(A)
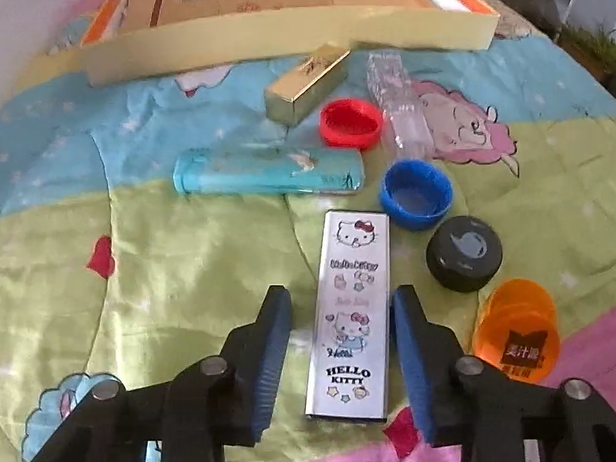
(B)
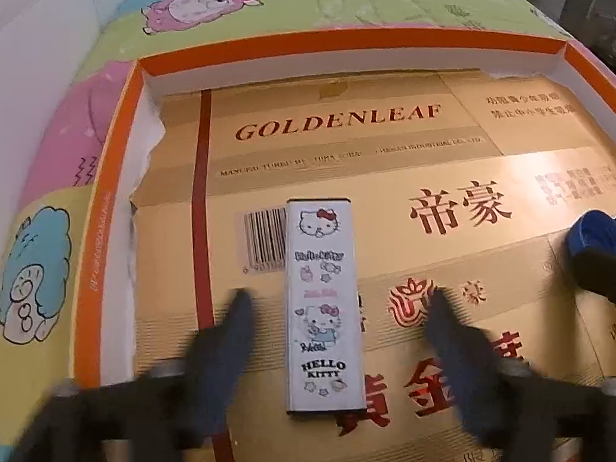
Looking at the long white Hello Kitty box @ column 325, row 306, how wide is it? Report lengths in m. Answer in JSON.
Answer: {"result_m": 0.024}
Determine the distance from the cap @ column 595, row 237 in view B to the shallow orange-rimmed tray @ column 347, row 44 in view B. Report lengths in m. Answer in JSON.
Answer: {"result_m": 0.170}
